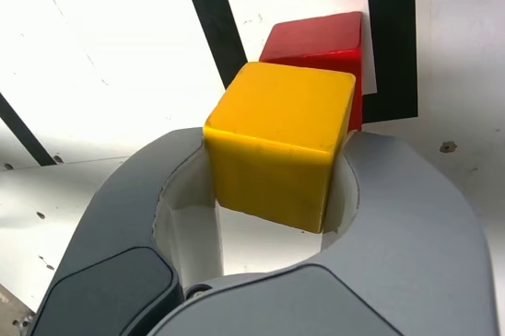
If the rule is 'grab the red cube at (x=319, y=44) unless it is closer to the camera than the yellow cube at (x=280, y=141)', should the red cube at (x=319, y=44) be grabbed?

yes

First claim: the red cube at (x=319, y=44) is nearer the camera than the yellow cube at (x=280, y=141). Second claim: the yellow cube at (x=280, y=141) is nearer the camera than the red cube at (x=319, y=44). Which is true, the first claim or the second claim?

the second claim

